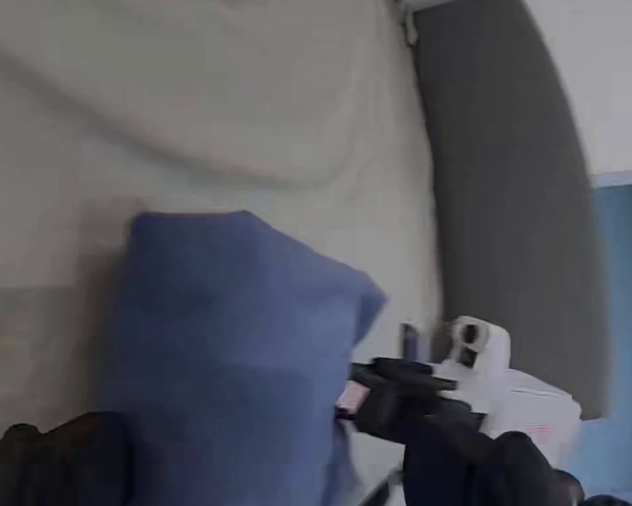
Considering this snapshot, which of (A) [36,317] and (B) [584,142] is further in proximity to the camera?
(B) [584,142]

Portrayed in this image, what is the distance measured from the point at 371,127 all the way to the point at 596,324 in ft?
2.65

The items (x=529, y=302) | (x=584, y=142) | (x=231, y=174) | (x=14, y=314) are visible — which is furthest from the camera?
(x=584, y=142)

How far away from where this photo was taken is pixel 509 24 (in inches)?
44.83

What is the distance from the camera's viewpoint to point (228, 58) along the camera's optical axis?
206 millimetres

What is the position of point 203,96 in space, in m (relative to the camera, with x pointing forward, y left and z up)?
(0.184, 0.058, 0.083)

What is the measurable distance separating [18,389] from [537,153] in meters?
1.23

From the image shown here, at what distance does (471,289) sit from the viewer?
3.207 feet

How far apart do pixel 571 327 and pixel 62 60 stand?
1094 millimetres

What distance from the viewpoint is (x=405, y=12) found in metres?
1.26

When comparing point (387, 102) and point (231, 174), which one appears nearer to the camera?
point (231, 174)

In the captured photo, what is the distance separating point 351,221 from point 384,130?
0.28 m

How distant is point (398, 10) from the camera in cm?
123.5

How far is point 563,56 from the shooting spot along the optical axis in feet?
3.58

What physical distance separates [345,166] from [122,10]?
0.968 ft

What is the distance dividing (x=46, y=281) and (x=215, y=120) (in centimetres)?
12.8

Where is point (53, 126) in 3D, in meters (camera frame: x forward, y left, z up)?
(0.103, 0.088, 0.044)

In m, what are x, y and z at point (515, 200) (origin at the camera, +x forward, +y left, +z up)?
(0.989, -0.573, 0.147)

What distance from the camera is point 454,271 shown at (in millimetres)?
1010

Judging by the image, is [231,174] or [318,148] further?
[318,148]

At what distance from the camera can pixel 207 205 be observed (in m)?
0.18

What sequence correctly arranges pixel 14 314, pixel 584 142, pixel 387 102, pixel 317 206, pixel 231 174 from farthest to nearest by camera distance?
pixel 584 142
pixel 387 102
pixel 317 206
pixel 231 174
pixel 14 314

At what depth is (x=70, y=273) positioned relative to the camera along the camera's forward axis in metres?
0.11
